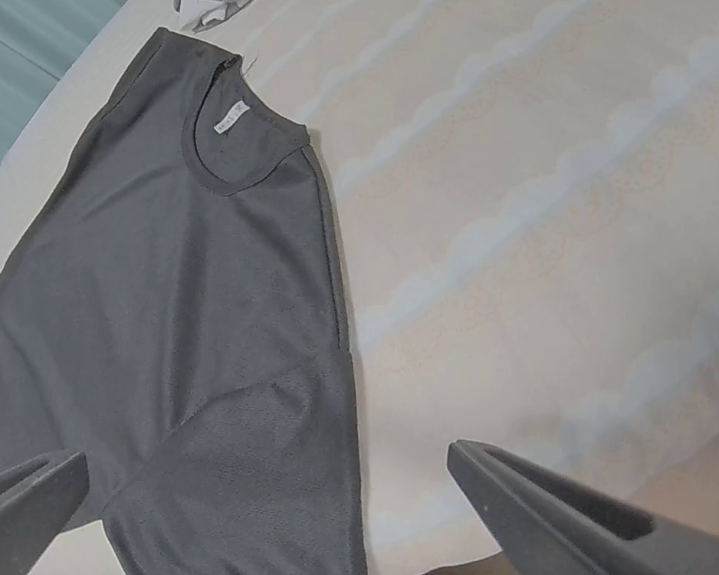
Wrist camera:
Q1. Give me the depth of the surface at x=535, y=203.
A1. 6.1 inches

Q2. Say whether the surface at x=454, y=236 is located less than 3.4 inches from the camera that shot this.
A2. no

Q3. Compared to the surface at x=329, y=384, how much farther from the lens is the surface at x=108, y=44?
A3. 22.3 inches

Q4. What depth would a depth sensor at the camera report for the surface at x=27, y=149?
A4. 31.6 inches

Q5. Is the surface at x=530, y=42 in excess of 5 inches from the lens?
A5. yes

